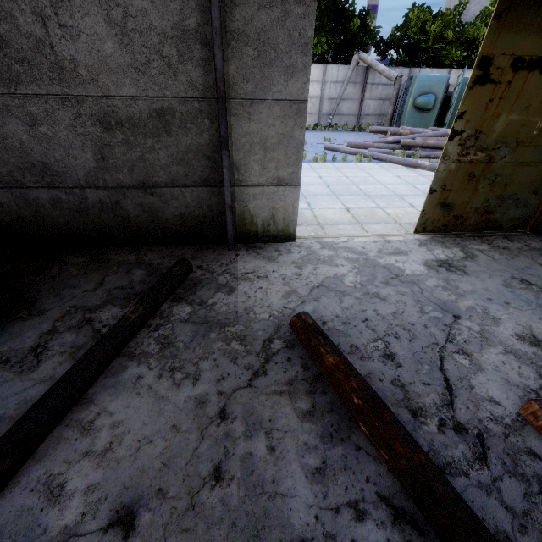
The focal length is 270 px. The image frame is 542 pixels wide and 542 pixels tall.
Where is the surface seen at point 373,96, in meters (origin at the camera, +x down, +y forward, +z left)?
(-12.16, 18.94, -7.19)

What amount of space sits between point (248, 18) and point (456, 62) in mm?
24513

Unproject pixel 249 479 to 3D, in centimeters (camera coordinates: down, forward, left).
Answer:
(177, 230, 18)

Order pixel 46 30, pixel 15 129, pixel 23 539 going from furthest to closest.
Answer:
pixel 15 129 > pixel 46 30 > pixel 23 539

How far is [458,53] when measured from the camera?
18703mm

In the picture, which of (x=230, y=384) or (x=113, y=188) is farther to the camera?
(x=113, y=188)

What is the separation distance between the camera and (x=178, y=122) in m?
4.21

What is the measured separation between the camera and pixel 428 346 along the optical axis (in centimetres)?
351

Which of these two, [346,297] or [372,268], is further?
[372,268]

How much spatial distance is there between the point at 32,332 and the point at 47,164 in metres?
2.69

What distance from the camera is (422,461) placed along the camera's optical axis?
2.15 meters

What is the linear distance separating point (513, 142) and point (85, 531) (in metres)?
8.06

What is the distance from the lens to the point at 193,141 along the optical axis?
438cm

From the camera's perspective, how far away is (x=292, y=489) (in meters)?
2.25

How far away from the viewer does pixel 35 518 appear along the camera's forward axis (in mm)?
2062

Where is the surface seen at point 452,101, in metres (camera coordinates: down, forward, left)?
(-9.77, 15.59, -10.45)

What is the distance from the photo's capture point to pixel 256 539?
2.00 metres

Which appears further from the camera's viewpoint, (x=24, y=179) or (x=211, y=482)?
(x=24, y=179)

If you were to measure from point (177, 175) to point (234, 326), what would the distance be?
9.22 feet

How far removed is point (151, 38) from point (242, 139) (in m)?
1.69

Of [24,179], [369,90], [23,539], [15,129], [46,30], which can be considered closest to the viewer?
[23,539]

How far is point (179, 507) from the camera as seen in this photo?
2.14 metres

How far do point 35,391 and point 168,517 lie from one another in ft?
6.52
